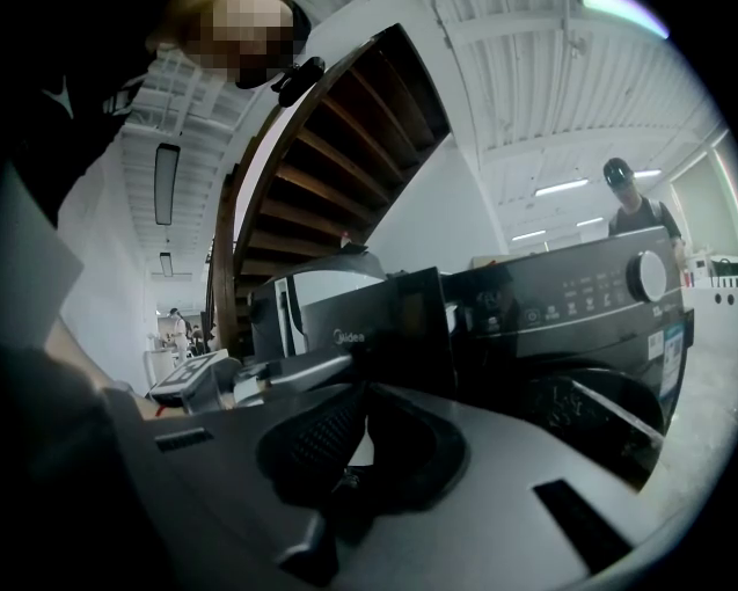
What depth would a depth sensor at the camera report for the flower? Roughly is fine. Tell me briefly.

I can't tell, because I don't see any flower.

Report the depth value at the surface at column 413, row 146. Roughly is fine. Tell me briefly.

It's roughly 143 centimeters from the lens.

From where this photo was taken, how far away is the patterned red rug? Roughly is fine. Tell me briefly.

I can't find the patterned red rug in this picture.

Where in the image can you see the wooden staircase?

column 335, row 148

